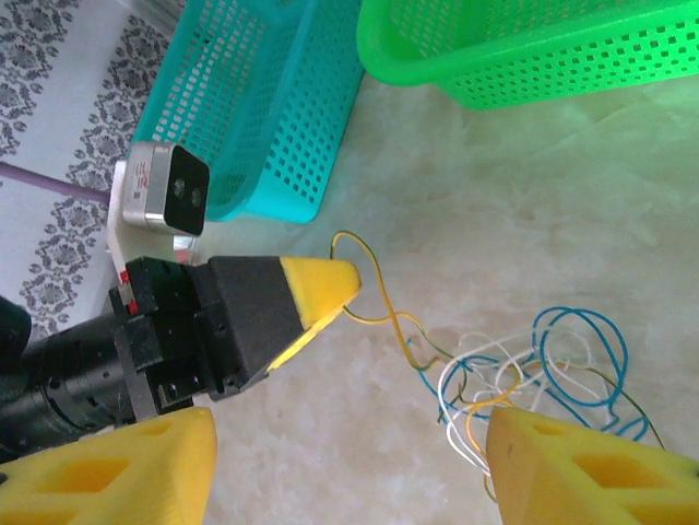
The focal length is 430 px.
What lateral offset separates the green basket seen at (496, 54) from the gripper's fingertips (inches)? Around 3.1 inches right.
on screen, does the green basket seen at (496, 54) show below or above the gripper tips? The green basket seen at (496, 54) appears above the gripper tips in the picture.
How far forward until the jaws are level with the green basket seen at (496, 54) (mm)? 182 millimeters or so.
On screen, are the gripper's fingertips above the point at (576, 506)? Yes.
